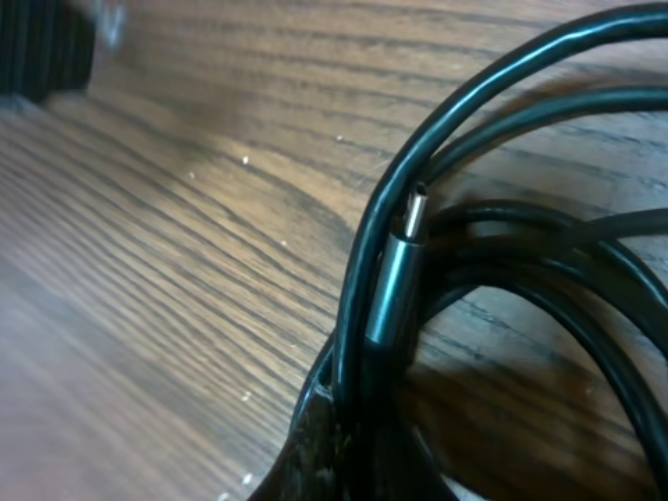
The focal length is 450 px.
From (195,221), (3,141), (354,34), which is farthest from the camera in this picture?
(3,141)

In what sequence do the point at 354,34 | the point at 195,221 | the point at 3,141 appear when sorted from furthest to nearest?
the point at 3,141 → the point at 195,221 → the point at 354,34

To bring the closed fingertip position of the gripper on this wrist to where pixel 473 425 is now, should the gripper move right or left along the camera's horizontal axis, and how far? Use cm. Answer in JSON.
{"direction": "right", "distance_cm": 2.4}

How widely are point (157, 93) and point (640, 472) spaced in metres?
0.158

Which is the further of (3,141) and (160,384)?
(3,141)

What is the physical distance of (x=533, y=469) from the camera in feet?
0.305

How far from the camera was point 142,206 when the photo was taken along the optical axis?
14.5cm

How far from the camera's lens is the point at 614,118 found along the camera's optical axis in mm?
86

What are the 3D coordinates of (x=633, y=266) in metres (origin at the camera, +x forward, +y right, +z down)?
(0.082, 0.058, 0.003)

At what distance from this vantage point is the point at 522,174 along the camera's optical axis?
0.094 meters

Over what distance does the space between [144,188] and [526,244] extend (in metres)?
0.114

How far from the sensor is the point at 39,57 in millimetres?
87

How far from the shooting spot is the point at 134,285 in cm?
14.6

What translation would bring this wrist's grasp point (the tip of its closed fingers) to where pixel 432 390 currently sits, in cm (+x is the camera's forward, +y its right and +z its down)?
(0.9, 1.6, -0.2)

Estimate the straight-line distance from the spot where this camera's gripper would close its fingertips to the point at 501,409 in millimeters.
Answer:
29

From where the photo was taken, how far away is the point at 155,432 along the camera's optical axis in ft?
0.467

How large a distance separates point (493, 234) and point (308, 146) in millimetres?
52

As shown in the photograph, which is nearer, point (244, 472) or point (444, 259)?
point (444, 259)

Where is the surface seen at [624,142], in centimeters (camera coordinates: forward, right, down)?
(8.6, 5.8, -2.2)

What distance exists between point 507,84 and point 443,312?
50 millimetres

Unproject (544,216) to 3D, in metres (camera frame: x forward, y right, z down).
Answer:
(0.090, 0.043, -0.007)

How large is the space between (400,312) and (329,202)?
0.135 feet

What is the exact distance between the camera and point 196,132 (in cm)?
13.5

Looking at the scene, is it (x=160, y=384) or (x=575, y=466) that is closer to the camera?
(x=575, y=466)

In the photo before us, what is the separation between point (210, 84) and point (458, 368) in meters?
0.103

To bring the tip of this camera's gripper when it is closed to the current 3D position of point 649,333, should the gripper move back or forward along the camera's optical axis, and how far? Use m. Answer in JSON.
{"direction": "back", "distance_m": 0.018}

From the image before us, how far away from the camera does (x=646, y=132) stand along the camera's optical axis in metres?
0.084
